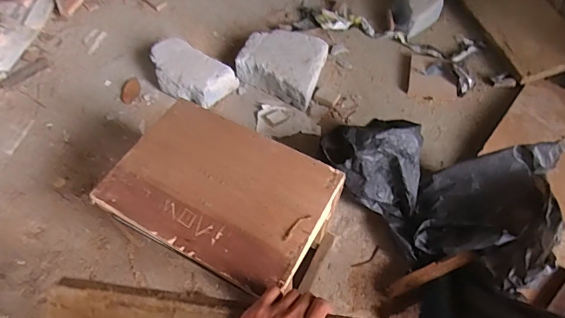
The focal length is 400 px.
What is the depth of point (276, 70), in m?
0.961
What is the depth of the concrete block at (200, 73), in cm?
97.3
